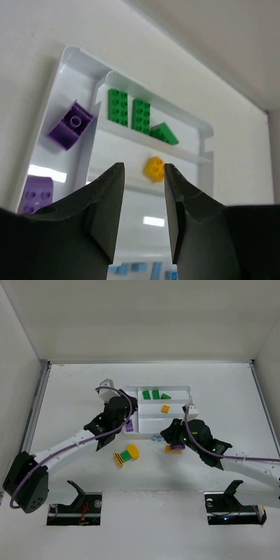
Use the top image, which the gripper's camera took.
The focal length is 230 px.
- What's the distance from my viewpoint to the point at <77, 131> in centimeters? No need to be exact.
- The point at <77, 131> lies at roughly 29 centimetres from the camera.
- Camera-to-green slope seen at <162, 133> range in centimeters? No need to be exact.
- The range from the camera to the green slope seen at <162, 133> is 39 centimetres.
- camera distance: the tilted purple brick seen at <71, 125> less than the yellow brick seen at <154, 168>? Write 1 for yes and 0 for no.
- 1
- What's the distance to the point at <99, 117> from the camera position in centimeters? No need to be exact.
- The depth of the point at <99, 117> is 32 centimetres.
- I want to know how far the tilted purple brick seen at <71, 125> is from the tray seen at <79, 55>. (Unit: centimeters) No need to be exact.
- distance from the tilted purple brick seen at <71, 125> to the tray seen at <79, 55> is roughly 11 centimetres
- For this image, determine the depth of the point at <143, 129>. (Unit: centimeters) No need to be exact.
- Seen from the camera, the point at <143, 129> lies at a depth of 39 centimetres.
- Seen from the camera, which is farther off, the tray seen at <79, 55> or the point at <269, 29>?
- In this photo, of the tray seen at <79, 55> and the point at <269, 29>, the more distant one is the point at <269, 29>.
